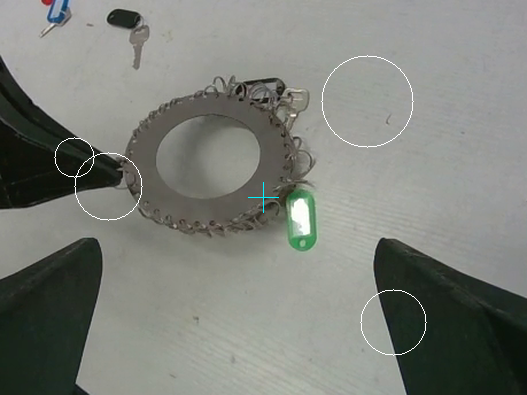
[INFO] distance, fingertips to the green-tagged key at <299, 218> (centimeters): 22
